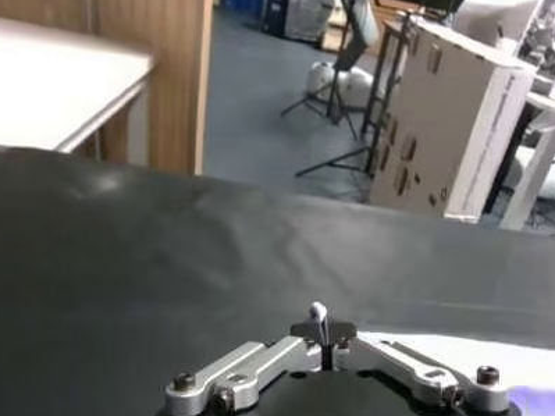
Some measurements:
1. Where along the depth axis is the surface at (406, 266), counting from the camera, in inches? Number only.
16.3
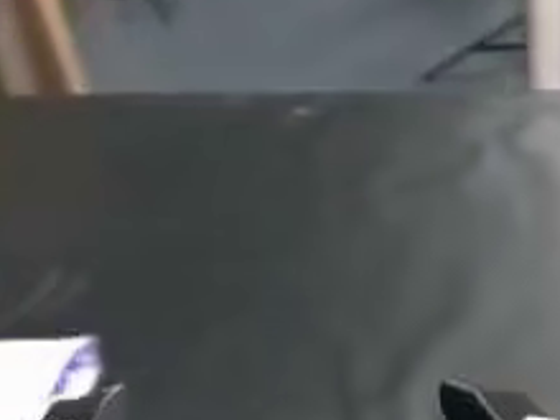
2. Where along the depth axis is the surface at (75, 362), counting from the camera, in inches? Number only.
16.6
